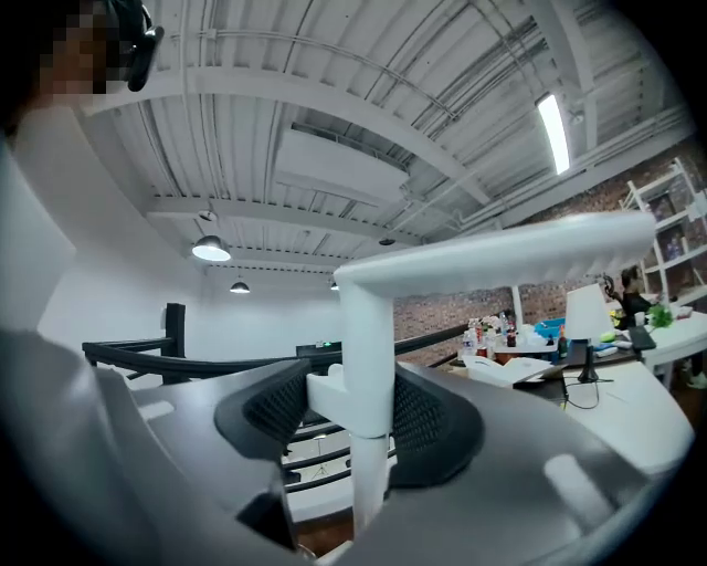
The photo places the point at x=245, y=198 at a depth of 2.25 m.
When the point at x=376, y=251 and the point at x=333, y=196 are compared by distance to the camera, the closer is the point at x=333, y=196.
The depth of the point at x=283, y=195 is 2.33 m.
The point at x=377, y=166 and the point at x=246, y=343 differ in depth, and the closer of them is the point at x=377, y=166.
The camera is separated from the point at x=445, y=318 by 3.37 m.
